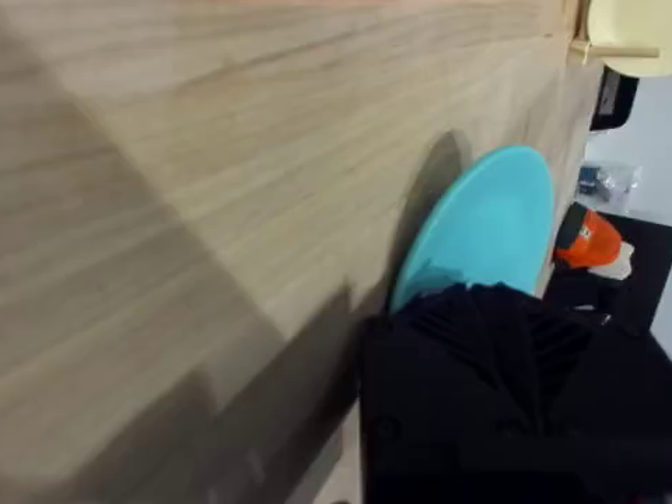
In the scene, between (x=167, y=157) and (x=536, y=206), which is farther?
(x=536, y=206)

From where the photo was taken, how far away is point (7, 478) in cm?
6.6

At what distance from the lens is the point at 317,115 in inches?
4.34

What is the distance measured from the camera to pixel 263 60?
9.1cm

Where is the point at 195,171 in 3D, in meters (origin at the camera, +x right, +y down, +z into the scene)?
(-0.022, -0.013, 0.082)

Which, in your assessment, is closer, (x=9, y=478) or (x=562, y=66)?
(x=9, y=478)

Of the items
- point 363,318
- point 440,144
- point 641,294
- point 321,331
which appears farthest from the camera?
point 641,294

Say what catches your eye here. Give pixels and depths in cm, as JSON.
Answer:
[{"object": "plate", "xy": [478, 223], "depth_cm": 19.8}]

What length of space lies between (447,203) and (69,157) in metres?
0.141

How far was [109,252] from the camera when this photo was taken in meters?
0.071

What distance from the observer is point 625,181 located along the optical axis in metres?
2.425

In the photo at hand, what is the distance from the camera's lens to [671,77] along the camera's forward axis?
7.349 feet

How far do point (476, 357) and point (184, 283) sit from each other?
94 millimetres

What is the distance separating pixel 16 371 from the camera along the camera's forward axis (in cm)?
6.3

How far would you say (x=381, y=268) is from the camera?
0.537 feet

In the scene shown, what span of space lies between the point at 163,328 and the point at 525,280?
0.180 metres

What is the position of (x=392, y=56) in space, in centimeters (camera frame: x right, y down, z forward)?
(1.5, -5.2, 13.7)

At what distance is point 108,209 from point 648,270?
105.03 inches
